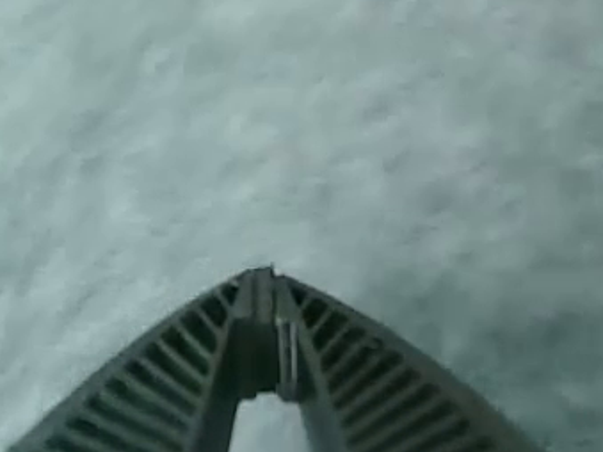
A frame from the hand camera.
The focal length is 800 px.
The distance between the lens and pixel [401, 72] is 21 centimeters.
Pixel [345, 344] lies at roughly 11 centimeters from the camera.
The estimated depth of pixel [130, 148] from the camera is 21 centimeters.
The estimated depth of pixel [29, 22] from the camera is 23 centimeters.
